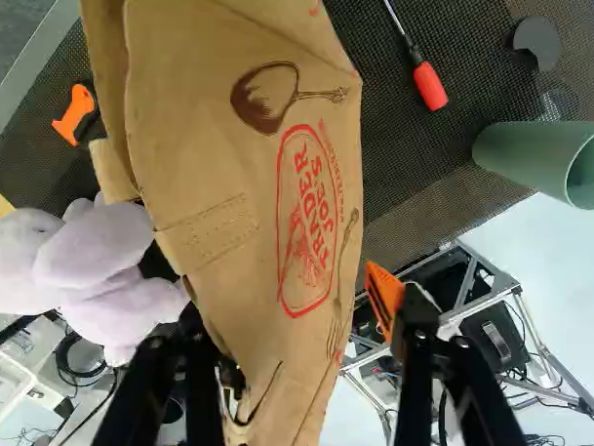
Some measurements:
Range to point (370, 165)? Roughly is fine.

39 cm.

Which is farther from the spot the photo was taken from, point (513, 161) or point (378, 68)?

Point (378, 68).

For this image, determine the depth of point (209, 274). Roughly is fine.

10 cm.

Could you check which is nearer to the camera, point (515, 222) or point (393, 163)?

Point (393, 163).

What is the depth value of point (388, 321)? Roughly is fine.

14 cm.

